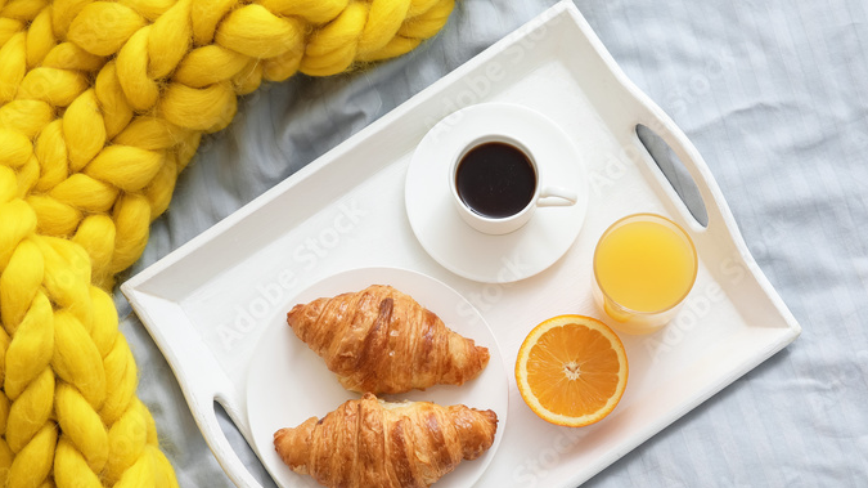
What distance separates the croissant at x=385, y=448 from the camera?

Approx. 72.3 cm

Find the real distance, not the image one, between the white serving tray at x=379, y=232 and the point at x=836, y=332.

Approx. 34.9 cm

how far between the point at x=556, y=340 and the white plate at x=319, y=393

Approx. 17.6 cm

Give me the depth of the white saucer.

Approx. 78.2 cm

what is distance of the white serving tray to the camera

Approx. 79.0 cm

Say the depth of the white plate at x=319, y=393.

Approx. 77.1 cm

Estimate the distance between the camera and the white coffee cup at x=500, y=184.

Approx. 75.2 cm

